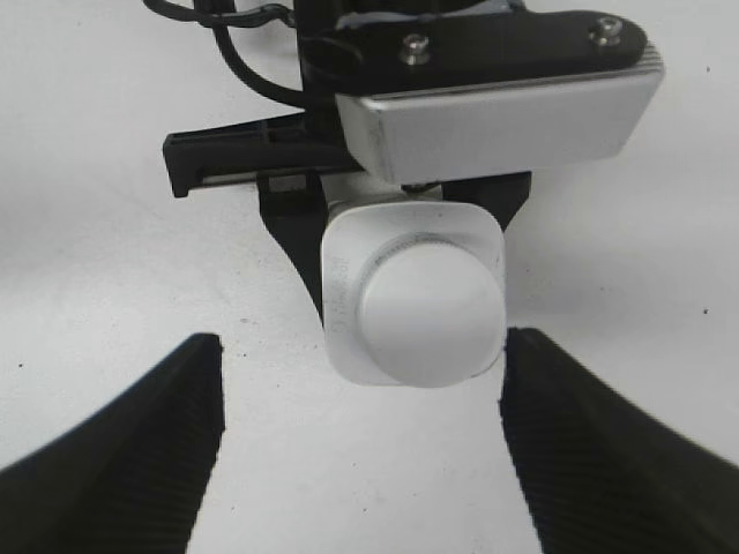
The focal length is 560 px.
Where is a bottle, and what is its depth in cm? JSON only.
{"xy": [342, 289], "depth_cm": 17.5}
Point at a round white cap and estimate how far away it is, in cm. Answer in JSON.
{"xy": [430, 312], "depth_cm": 15.4}
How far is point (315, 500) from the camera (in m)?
0.280
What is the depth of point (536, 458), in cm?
10.4
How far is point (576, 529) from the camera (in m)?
0.088
